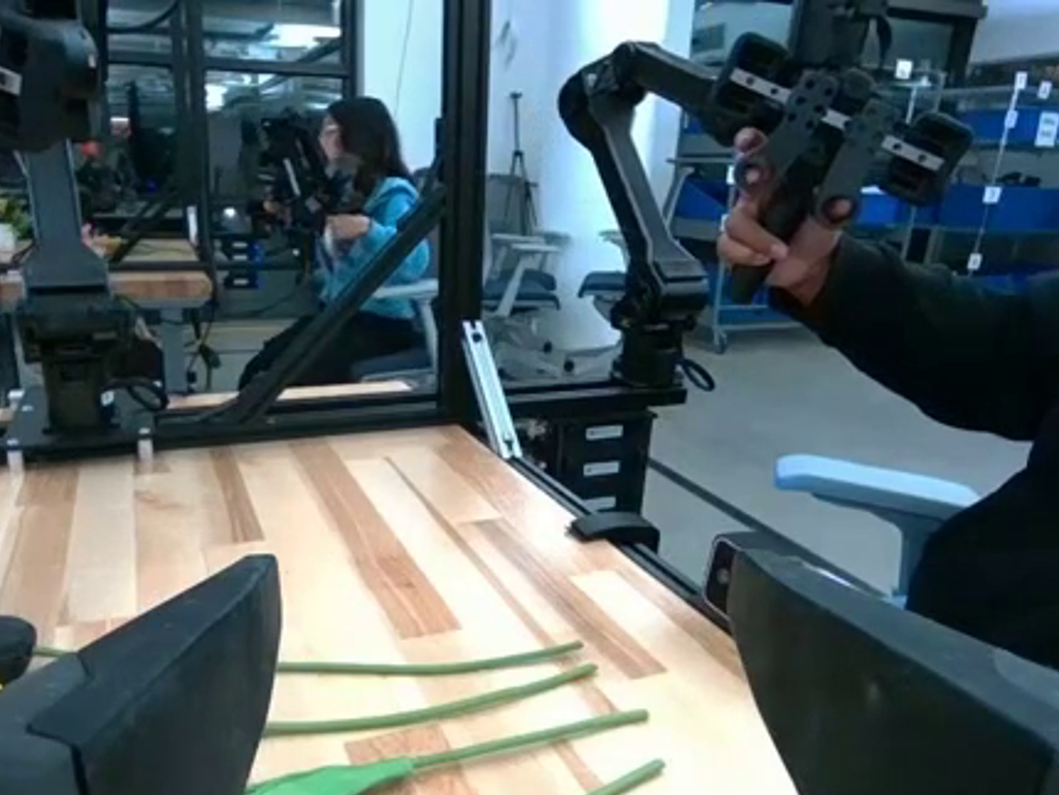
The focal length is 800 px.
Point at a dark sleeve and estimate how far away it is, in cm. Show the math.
Position in the image: (981, 348)
Edge pixels: (944, 420), (961, 276)
Size in pixels = sqrt((961 - 944)**2 + (420 - 276)**2) = 145 px
Physical size ~ 11.0 cm
Depth = focal length * physical size / size in pixels = 800 * 11.0 / 145 = 60.7 cm
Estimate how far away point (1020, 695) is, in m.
0.07
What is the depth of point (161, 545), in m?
0.59
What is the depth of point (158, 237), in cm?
235.0
